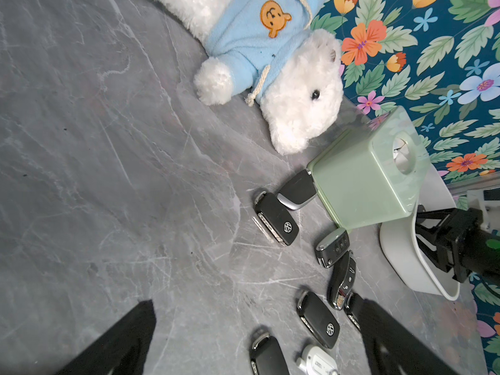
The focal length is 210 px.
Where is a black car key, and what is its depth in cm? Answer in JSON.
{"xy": [319, 319], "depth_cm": 25.3}
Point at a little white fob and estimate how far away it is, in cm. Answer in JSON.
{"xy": [316, 364], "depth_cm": 23.9}
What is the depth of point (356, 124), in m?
0.470
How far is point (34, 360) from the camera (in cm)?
13.8
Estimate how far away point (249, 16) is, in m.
0.235
